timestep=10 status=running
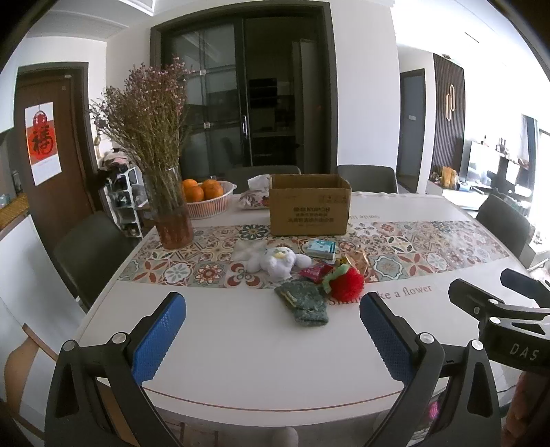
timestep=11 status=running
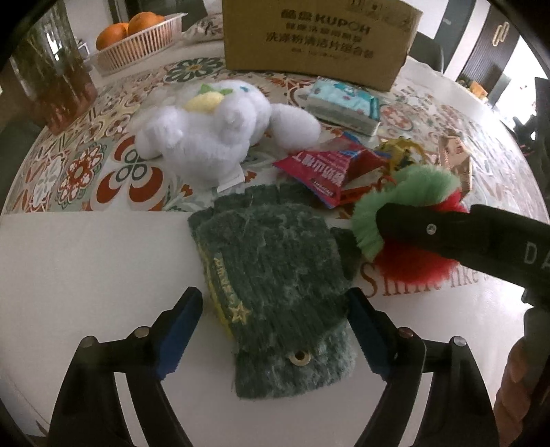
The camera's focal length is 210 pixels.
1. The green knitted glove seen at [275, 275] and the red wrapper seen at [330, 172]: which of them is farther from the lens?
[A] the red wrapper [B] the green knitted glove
[A]
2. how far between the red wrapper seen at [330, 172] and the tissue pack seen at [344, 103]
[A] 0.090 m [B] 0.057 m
[A]
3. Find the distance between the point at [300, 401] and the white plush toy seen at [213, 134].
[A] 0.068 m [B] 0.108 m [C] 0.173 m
[C]
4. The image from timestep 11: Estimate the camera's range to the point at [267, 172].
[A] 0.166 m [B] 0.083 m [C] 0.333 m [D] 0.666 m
[A]
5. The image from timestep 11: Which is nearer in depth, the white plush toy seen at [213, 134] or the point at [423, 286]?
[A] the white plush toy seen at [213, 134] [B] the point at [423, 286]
[A]
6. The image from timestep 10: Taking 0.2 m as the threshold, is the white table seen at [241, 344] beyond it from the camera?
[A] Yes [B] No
[A]
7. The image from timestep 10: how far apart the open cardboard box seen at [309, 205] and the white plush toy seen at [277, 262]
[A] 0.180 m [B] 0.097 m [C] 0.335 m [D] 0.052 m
[A]
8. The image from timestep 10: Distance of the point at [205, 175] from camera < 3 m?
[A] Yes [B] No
[A]
